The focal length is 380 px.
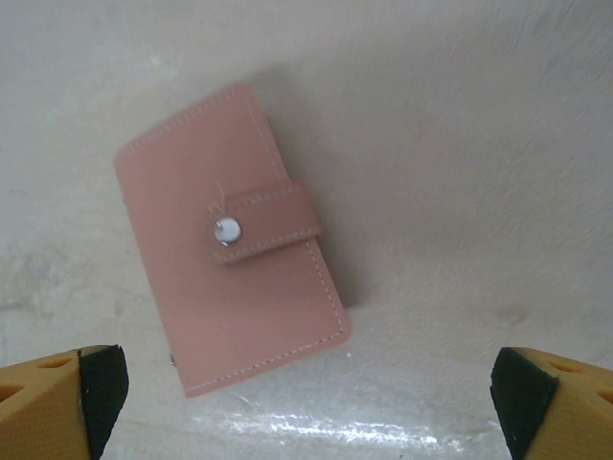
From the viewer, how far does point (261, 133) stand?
0.141 metres

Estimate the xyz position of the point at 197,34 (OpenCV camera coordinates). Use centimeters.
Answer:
(-4.9, -9.0, 17.4)

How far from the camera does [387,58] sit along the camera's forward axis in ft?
0.481

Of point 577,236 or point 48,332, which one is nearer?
point 577,236

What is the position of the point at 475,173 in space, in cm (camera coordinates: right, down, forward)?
(6.2, -2.0, 13.7)

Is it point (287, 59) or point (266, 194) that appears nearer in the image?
point (266, 194)

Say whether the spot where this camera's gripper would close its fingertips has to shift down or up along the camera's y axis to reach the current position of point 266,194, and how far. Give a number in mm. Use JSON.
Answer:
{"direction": "up", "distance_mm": 46}

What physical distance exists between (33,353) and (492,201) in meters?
0.242

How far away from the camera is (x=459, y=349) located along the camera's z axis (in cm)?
13.8

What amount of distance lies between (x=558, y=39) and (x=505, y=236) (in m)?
0.070

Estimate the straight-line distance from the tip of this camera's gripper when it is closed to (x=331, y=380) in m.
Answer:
0.067

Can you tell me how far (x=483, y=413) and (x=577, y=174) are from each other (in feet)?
0.295

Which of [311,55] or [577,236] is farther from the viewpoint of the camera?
[311,55]

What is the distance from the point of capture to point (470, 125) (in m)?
0.137

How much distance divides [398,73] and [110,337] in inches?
7.20

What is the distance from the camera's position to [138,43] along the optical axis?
185 mm

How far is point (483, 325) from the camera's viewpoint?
136 mm

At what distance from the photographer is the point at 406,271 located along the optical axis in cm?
14.4

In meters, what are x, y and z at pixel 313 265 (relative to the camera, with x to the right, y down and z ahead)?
(0.003, 0.014, 0.138)

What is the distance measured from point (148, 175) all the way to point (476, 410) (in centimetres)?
15.5

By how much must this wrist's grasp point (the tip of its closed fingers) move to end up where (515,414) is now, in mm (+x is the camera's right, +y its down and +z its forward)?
(47, 8, -10)

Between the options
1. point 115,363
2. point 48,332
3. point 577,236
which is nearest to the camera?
point 115,363

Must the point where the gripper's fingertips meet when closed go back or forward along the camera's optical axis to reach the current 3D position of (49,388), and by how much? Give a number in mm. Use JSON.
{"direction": "back", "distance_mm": 24}

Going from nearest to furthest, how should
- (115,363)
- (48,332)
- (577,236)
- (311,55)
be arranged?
1. (115,363)
2. (577,236)
3. (311,55)
4. (48,332)

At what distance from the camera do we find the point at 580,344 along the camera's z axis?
12.6cm

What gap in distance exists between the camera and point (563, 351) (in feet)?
0.419

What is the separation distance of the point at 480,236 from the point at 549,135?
1.62 inches
